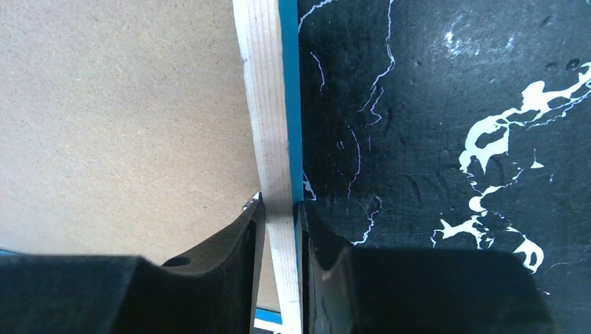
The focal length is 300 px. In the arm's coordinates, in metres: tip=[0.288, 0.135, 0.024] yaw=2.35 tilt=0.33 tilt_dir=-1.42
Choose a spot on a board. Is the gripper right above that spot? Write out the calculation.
Board: pixel (446, 83)
Going straight down, the gripper lands at: (280, 205)
Error right in the image ≈ 0.060 m
Error up in the image ≈ 0.065 m
Image right, in the arm's axes = (cos(yaw), sin(yaw)) = (cos(2.35), sin(2.35)) = (-0.703, 0.711)
Image up, in the arm's axes = (-sin(yaw), cos(yaw)) = (-0.711, -0.703)
Move = error right · image right + error up · image up = 0.060 · (-0.703, 0.711) + 0.065 · (-0.711, -0.703) = (-0.088, -0.003) m
Target = tip + move = (0.288, 0.135) + (-0.088, -0.003) = (0.200, 0.132) m
Length of the move = √((-0.088)² + (-0.003)²) = 0.088 m
Lined up (within 0.02 m)? 0.088 ≥ 0.02, so no
